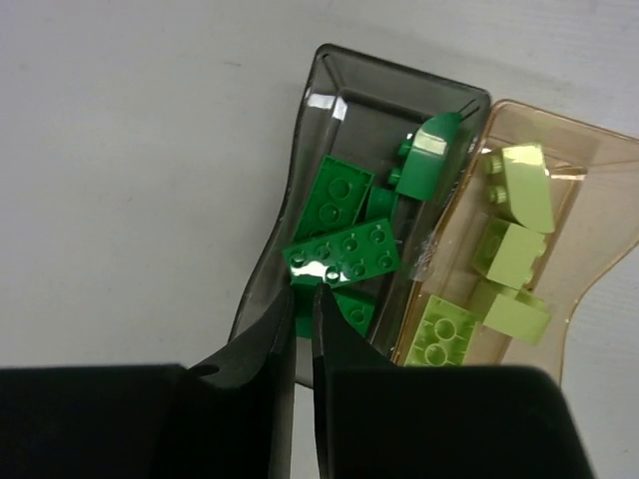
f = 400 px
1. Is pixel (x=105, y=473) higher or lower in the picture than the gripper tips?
Lower.
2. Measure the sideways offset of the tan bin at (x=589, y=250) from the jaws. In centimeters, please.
Right by 16 centimeters.
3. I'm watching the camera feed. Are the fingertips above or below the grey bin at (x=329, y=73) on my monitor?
Below.
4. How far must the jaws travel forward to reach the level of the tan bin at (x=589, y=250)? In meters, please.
0.06 meters.
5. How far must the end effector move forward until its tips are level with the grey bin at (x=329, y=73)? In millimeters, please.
102 millimeters.
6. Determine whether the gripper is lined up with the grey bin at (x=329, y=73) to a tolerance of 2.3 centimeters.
No.
